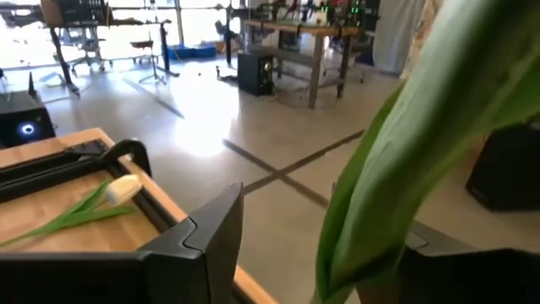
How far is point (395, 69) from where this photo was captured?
14.732ft

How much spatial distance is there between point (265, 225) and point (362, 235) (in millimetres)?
1508

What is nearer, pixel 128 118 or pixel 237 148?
pixel 237 148

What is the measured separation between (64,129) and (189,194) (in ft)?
5.307

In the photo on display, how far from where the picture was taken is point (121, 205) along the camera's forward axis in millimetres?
384

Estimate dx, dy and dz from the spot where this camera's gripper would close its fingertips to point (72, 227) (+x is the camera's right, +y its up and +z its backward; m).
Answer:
(-0.262, -0.082, -0.238)

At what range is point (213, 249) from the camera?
0.063 metres

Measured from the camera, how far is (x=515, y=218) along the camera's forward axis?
167.4 centimetres

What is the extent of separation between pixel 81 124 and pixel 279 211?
216.1 cm

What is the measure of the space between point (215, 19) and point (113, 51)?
182.9 cm

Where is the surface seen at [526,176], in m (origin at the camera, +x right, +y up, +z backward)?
(1.540, -0.167, -1.615)

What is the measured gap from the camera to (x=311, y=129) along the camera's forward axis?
264.2cm

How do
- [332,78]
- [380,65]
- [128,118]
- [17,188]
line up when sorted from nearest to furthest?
[17,188] < [128,118] < [332,78] < [380,65]

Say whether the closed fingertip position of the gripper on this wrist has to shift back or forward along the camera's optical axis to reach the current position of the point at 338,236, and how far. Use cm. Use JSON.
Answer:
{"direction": "back", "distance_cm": 4.2}

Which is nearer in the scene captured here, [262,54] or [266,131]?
[266,131]

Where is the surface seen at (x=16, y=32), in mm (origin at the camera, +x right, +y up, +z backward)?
(-3139, 1451, -3380)

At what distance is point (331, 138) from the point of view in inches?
98.66

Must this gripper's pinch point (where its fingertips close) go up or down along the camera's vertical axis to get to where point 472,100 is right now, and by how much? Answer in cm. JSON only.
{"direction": "up", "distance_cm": 2.6}

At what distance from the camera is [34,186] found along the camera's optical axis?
1.321 feet

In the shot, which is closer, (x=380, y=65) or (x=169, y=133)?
(x=169, y=133)

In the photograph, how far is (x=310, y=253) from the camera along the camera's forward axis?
1.356 metres

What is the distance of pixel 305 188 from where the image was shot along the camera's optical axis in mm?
1821

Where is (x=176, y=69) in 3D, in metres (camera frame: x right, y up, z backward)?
(-1.488, 1.291, -4.440)

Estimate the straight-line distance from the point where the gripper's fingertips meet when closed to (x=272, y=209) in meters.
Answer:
1.554

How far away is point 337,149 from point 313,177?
20.42 inches

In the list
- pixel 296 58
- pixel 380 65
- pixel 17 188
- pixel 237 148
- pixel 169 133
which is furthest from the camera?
pixel 380 65

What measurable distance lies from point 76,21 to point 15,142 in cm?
222.1
